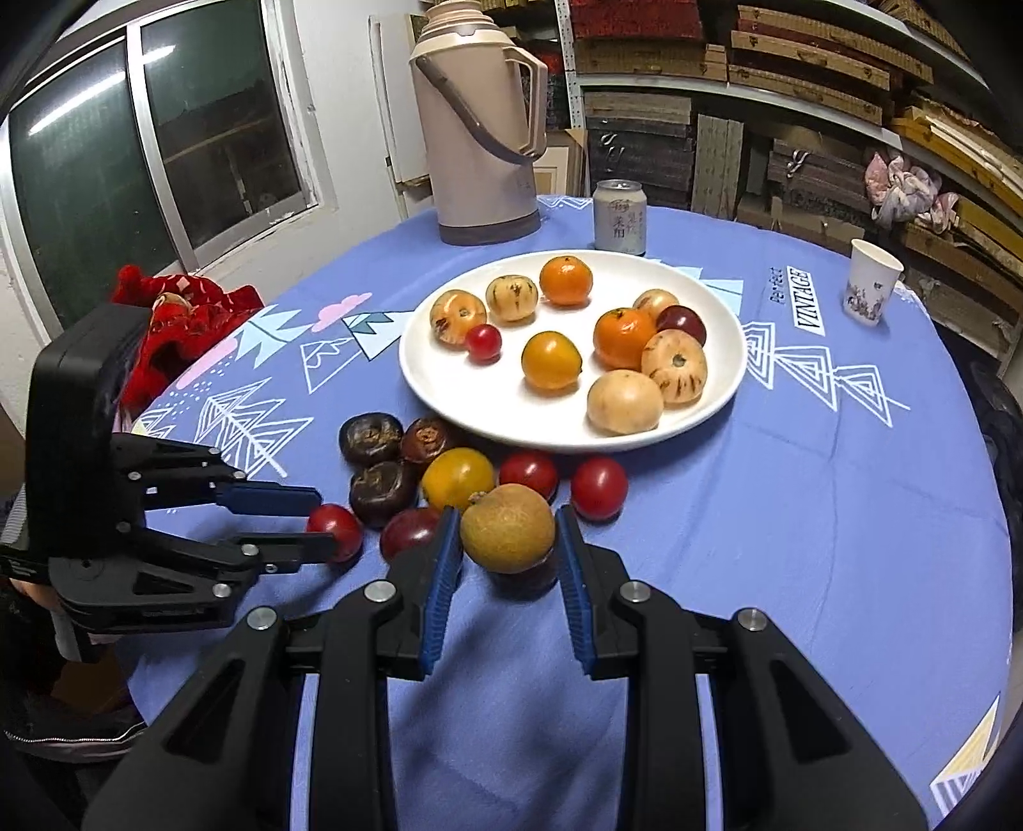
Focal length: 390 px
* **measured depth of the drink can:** 0.394 metres
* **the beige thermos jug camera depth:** 0.379 metres
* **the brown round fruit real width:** 0.029 metres
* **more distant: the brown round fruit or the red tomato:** the red tomato
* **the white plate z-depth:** 0.246 metres
